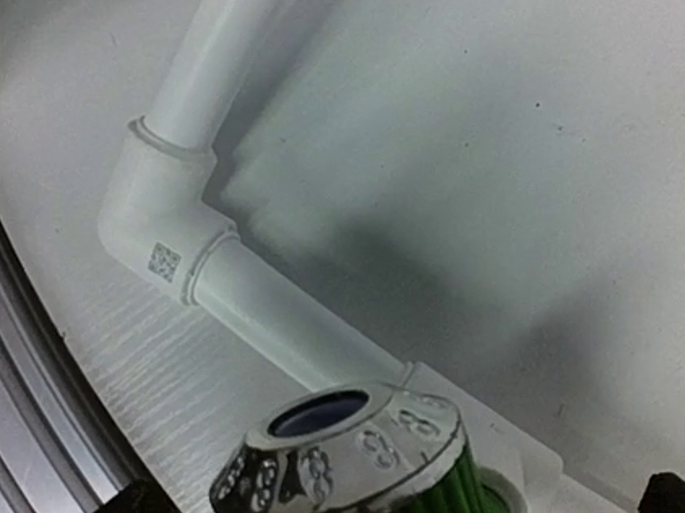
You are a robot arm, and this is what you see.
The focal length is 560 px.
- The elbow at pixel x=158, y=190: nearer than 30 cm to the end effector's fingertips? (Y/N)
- Y.
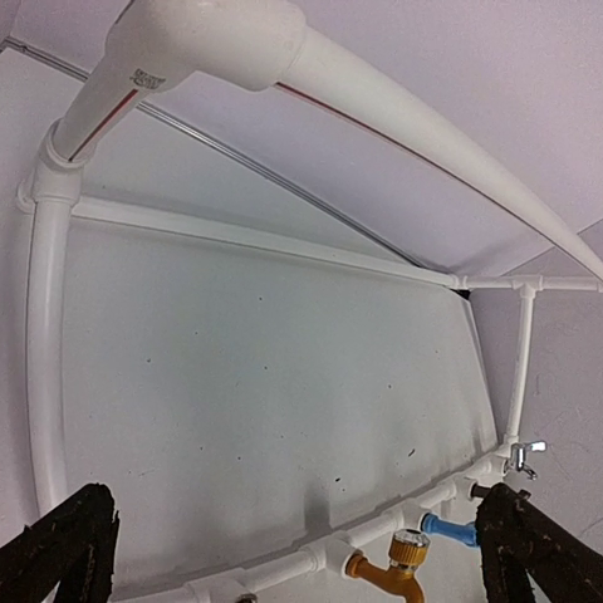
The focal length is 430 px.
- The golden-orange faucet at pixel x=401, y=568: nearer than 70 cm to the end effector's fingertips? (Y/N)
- Y.
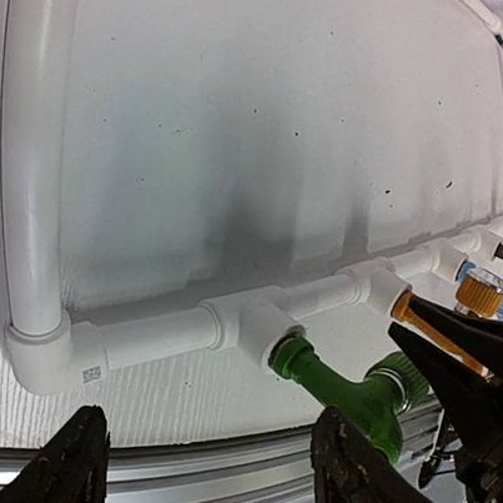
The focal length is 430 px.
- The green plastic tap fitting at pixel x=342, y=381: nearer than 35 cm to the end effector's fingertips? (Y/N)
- Y.
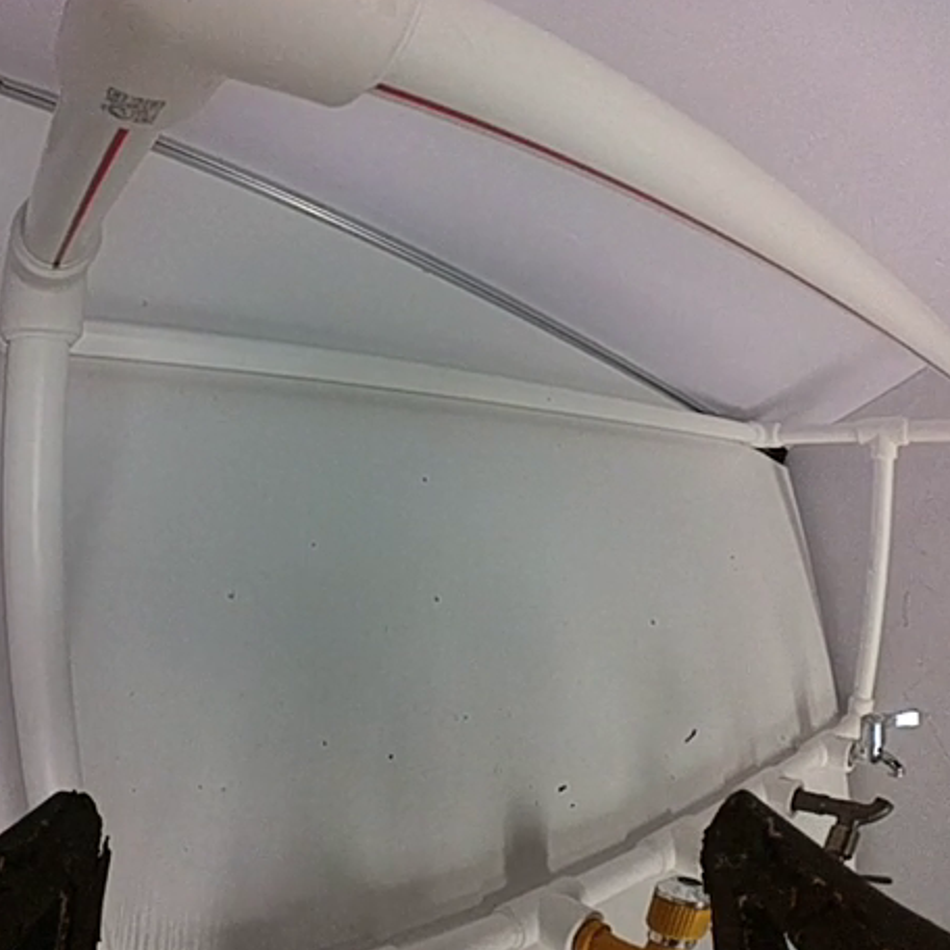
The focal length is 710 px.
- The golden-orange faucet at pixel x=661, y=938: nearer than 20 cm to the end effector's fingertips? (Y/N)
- N.
